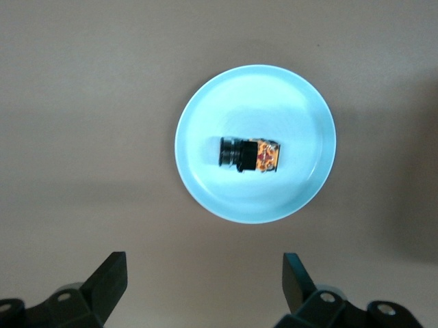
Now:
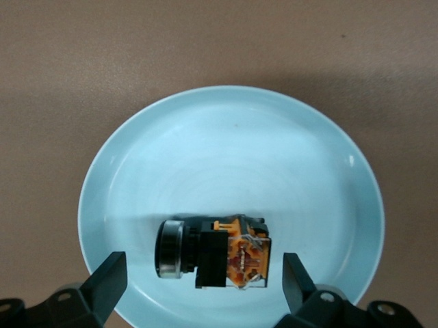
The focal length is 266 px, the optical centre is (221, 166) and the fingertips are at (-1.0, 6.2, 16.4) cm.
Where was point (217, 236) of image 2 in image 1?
[252, 143]
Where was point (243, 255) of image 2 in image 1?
[265, 154]
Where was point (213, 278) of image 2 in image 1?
[250, 164]
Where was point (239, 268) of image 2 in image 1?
[263, 160]
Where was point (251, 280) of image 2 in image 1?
[268, 167]
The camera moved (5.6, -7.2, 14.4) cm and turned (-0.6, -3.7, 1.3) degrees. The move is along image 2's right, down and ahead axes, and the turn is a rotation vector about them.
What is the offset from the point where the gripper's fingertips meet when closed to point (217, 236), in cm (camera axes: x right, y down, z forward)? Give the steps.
Match in image 1: (252, 143)
Lens distortion: small
With the camera's turn undone = (252, 143) rotated by (0.6, 3.7, -1.3) degrees = (269, 139)
Parallax in y = 139 − 236 = -97 px
Pixels from centre = 139 − 166 = -27 px
Depth = (focal length × move down − pixels from centre × move ahead) / parallax = (266 × (-7.2) − (-27) × 14.4) / (-97) = (-1915.2 − (-388.8)) / (-97) = -1526.4 / (-97) = 15.7 cm
Right of the camera = (x − centre x) × depth / focal length = (217 − 221) × 15.7 / 266 = -0.2 cm
Down from the camera = (y − centre y) × depth / focal length = (236 − 166) × 15.7 / 266 = 4.1 cm
Offset = (right, down, depth) − fingertips = (-0.2, 4.1, 15.7) − (-1.0, 6.2, 16.4) = (0.8, -2.1, -0.7) cm
Between the fingers? no
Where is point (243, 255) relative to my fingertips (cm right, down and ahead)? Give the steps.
Match in image 1: (265, 154)
Lens distortion: small
With the camera's turn undone = (265, 154) rotated by (0.6, 3.7, -1.3) degrees = (283, 150)
Parallax in y = 150 − 255 = -105 px
Pixels from centre = 150 − 166 = -16 px
Depth = (focal length × move down − pixels from centre × move ahead) / parallax = (266 × (-7.2) − (-16) × 14.4) / (-105) = (-1915.2 − (-230.4)) / (-105) = -1684.8 / (-105) = 16.0 cm
Right of the camera = (x − centre x) × depth / focal length = (243 − 221) × 16.0 / 266 = 1.3 cm
Down from the camera = (y − centre y) × depth / focal length = (255 − 166) × 16.0 / 266 = 5.4 cm
Offset = (right, down, depth) − fingertips = (1.3, 5.4, 16.0) − (-1.0, 6.2, 16.4) = (2.3, -0.8, -0.4) cm
Between the fingers? maybe
